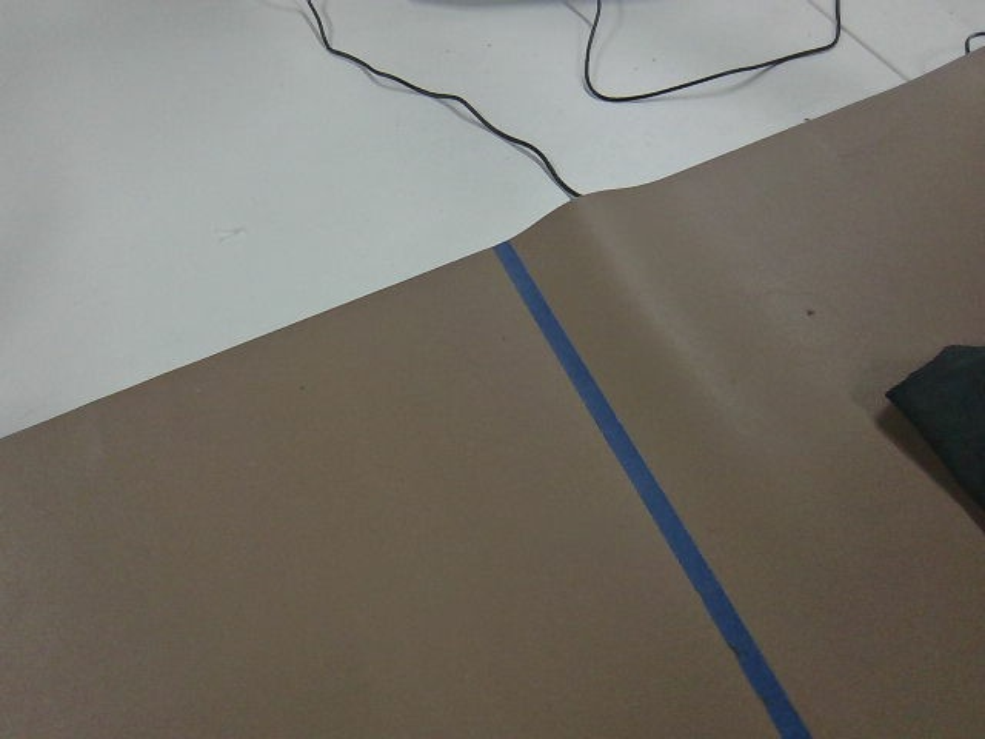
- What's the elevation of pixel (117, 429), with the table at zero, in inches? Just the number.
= 0.0
